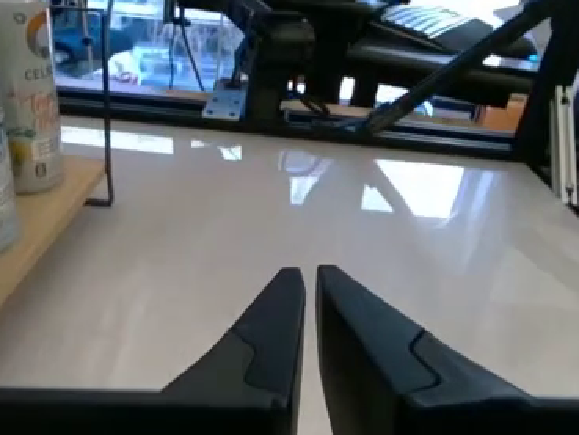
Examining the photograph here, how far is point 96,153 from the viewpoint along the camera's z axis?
575 mm

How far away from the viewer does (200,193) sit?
52.4 cm

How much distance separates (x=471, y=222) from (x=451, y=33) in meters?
0.630

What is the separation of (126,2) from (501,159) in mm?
2941

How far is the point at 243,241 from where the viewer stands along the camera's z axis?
0.460 meters

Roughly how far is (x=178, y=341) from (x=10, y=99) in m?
0.209

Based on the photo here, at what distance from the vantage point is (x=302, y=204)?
1.746 ft

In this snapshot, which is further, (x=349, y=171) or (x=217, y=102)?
(x=217, y=102)

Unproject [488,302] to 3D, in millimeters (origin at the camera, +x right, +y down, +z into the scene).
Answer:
(163, 70, 435)

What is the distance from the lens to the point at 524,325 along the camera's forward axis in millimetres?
413

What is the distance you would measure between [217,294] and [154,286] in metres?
0.050

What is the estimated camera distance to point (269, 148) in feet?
2.121

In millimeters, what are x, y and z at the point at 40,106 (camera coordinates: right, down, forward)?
(-185, -83, 360)

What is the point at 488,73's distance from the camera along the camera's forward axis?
868mm

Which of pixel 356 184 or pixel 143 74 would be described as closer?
pixel 356 184

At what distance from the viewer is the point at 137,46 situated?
3.110 m

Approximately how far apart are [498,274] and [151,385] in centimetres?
32.0

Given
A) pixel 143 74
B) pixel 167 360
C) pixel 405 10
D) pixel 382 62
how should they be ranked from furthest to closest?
1. pixel 143 74
2. pixel 405 10
3. pixel 382 62
4. pixel 167 360

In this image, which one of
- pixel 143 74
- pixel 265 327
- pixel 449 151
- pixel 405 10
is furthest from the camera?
pixel 143 74

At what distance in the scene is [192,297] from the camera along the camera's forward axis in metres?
0.387

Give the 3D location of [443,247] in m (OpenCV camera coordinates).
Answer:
(0.145, 0.028, 0.499)

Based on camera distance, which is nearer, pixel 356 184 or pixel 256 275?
pixel 256 275

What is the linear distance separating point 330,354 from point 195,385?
0.032 metres
